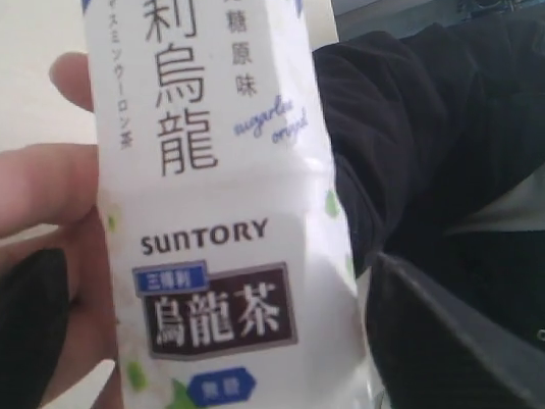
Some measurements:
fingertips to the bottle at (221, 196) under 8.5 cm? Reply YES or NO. YES
